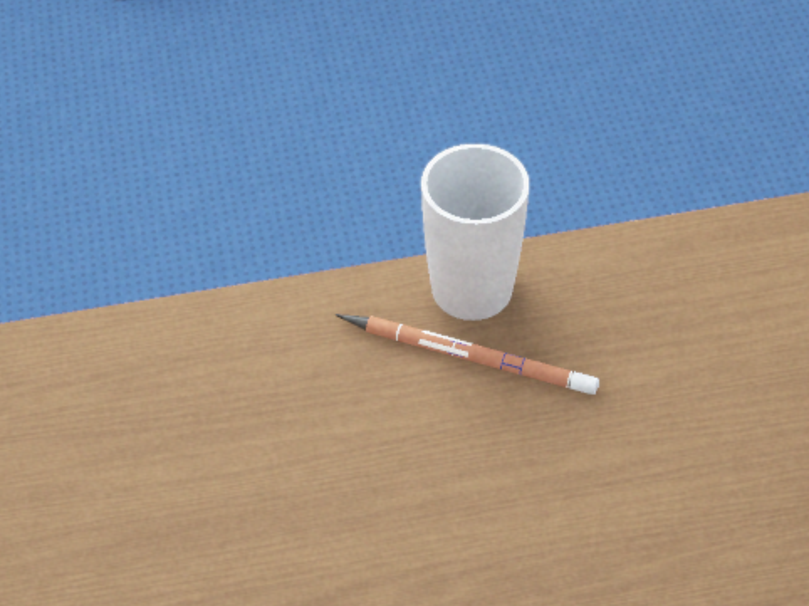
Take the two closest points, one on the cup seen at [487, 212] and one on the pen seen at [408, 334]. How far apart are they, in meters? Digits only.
0.016

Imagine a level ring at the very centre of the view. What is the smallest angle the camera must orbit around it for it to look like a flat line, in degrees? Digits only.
52

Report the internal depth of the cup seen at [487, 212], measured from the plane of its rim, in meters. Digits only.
0.072

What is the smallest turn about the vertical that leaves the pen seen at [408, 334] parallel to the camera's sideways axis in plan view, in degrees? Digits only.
20

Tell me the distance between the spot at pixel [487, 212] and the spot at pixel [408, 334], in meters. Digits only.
0.073

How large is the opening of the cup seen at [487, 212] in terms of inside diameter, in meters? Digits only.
0.046

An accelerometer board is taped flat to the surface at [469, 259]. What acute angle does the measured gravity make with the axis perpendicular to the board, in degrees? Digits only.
87

